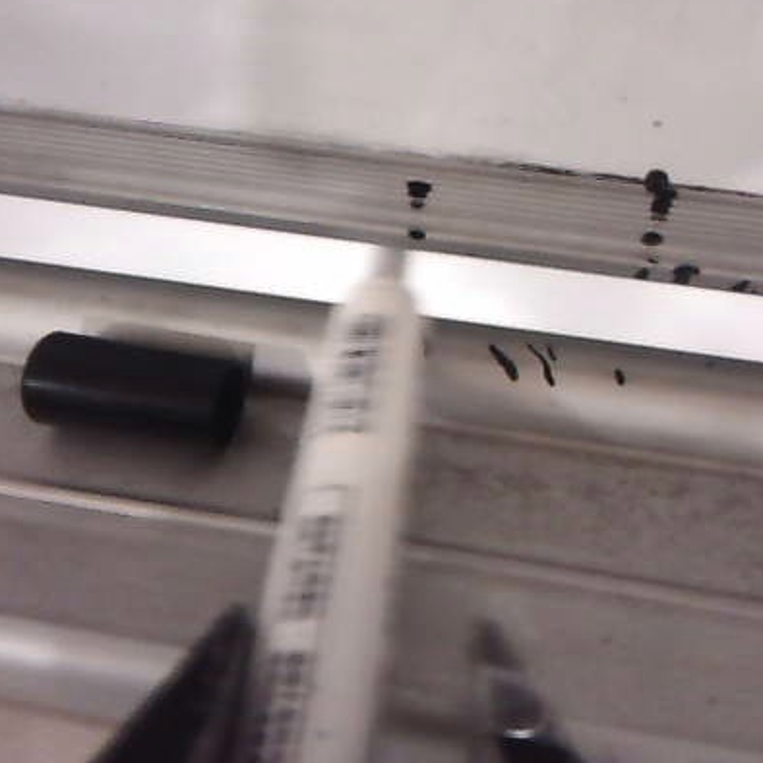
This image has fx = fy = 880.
Prompt: For a 37 millimeters opening, is the black cap located at (132, 390) narrow enough?
A: No B: Yes
Response: B

Prompt: I want to know how far the whiteboard tray located at (736, 473) is from the camera.
A: 144 millimeters B: 81 millimeters
Response: A

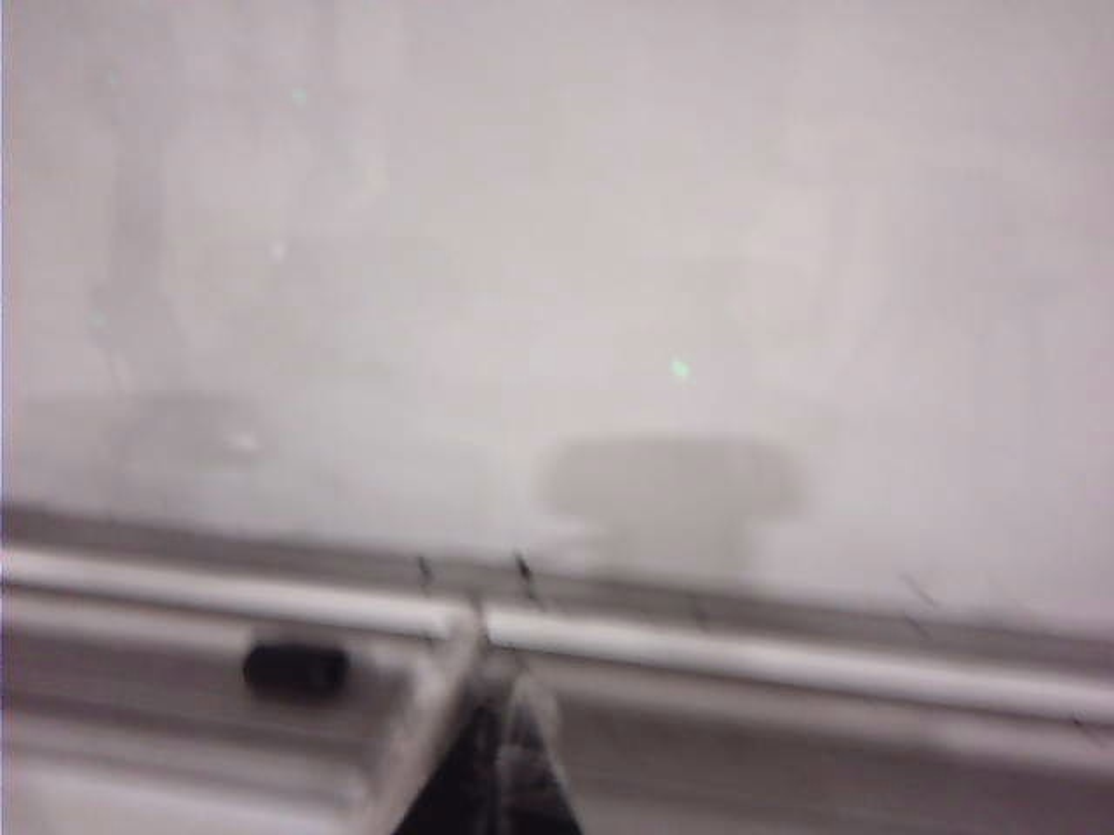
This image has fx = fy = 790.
Prompt: For a 10 millimeters opening, is the marker located at (298, 668) narrow enough?
A: No B: Yes
Response: A

Prompt: I want to know how far the marker located at (298, 668) is from the camera.
A: 286 millimeters B: 1145 millimeters C: 572 millimeters D: 143 millimeters
Response: A

